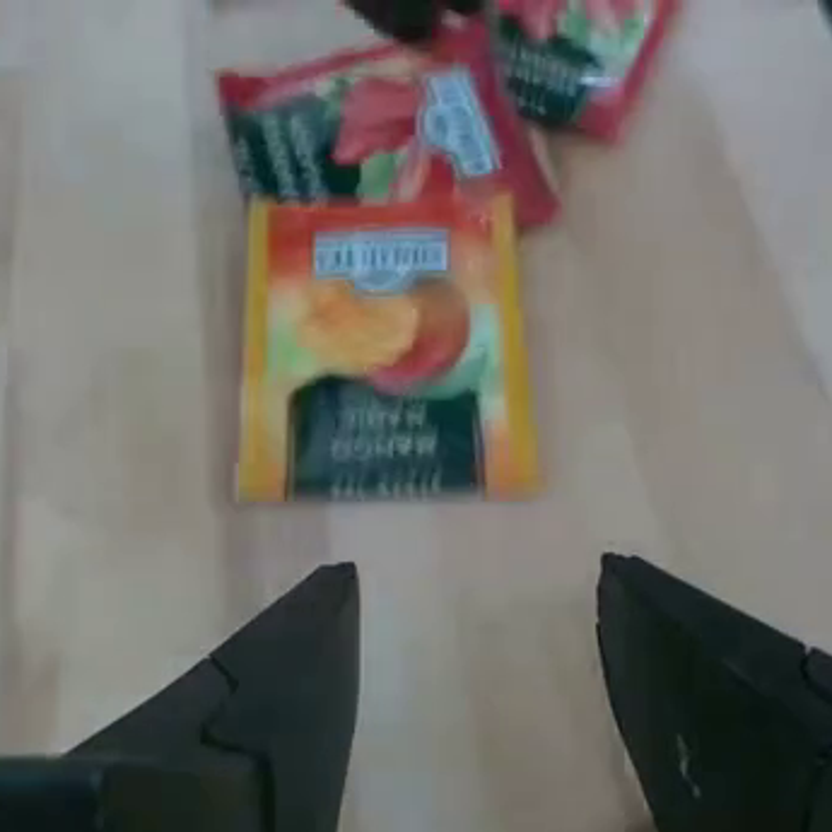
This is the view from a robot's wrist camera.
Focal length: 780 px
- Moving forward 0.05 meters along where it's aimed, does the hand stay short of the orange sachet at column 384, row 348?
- yes
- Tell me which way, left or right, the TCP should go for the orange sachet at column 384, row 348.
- For the orange sachet at column 384, row 348, it's left.
